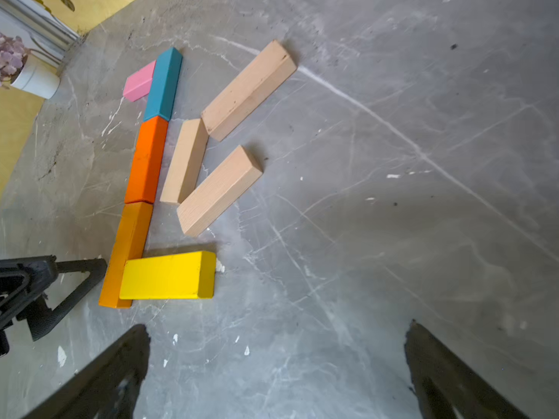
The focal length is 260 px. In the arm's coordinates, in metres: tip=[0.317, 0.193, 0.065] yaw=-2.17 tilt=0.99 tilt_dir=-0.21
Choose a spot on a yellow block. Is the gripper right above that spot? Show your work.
Yellow block: pixel (181, 275)
Where the gripper would land: (327, 331)
Error right in the image ~ -0.100 m
Error up in the image ~ 0.032 m
Image right, in the arm's axes = (cos(yaw), sin(yaw)) = (cos(-2.17), sin(-2.17)) = (-0.564, -0.826)
Image up, in the arm's axes = (-sin(yaw), cos(yaw)) = (0.826, -0.564)
Move = error right * image right + error up * image up = -0.100 * (-0.564, -0.826) + 0.032 * (0.826, -0.564) = (0.083, 0.065) m
Goal = tip + move = (0.317, 0.193) + (0.083, 0.065) = (0.400, 0.258) m
Length of the move = sqrt(0.083**2 + 0.065**2) = 0.105 m
Lined up (within 0.02 m)? 0.105 >= 0.02, so no
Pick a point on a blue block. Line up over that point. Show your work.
Blue block: pixel (163, 89)
Where the gripper would land: (327, 331)
Error right in the image ~ -0.163 m
Error up in the image ~ 0.223 m
Image right, in the arm's axes = (cos(yaw), sin(yaw)) = (cos(-2.17), sin(-2.17)) = (-0.564, -0.826)
Image up, in the arm's axes = (-sin(yaw), cos(yaw)) = (0.826, -0.564)
Move = error right * image right + error up * image up = -0.163 * (-0.564, -0.826) + 0.223 * (0.826, -0.564) = (0.276, 0.009) m
Goal = tip + move = (0.317, 0.193) + (0.276, 0.009) = (0.593, 0.202) m
Length of the move = sqrt(0.276**2 + 0.009**2) = 0.276 m
Lined up to begin with (within 0.02 m)? 0.276 >= 0.02, so no
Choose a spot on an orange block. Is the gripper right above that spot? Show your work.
Orange block: pixel (132, 229)
Where the gripper would land: (327, 331)
Error right in the image ~ -0.173 m
Error up in the image ~ 0.074 m
Image right, in the arm's axes = (cos(yaw), sin(yaw)) = (cos(-2.17), sin(-2.17)) = (-0.564, -0.826)
Image up, in the arm's axes = (-sin(yaw), cos(yaw)) = (0.826, -0.564)
Move = error right * image right + error up * image up = -0.173 * (-0.564, -0.826) + 0.074 * (0.826, -0.564) = (0.159, 0.101) m
Goal = tip + move = (0.317, 0.193) + (0.159, 0.101) = (0.476, 0.294) m
Length of the move = sqrt(0.159**2 + 0.101**2) = 0.188 m
Lined up (within 0.02 m)? 0.188 >= 0.02, so no
